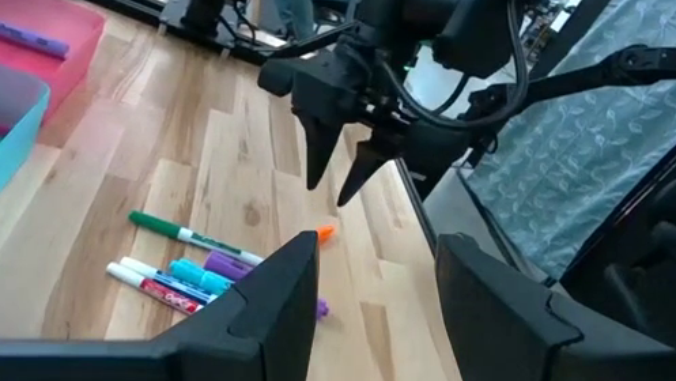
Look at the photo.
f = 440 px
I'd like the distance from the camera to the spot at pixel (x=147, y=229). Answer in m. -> 0.411 m.
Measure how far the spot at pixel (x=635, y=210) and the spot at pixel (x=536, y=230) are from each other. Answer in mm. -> 533 mm.
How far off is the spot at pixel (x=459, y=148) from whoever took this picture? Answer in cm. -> 33.8 cm.
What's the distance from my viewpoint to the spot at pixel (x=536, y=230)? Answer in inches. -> 95.2 in.
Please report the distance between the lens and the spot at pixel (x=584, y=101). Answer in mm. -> 2253 mm.
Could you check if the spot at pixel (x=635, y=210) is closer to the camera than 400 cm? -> Yes.
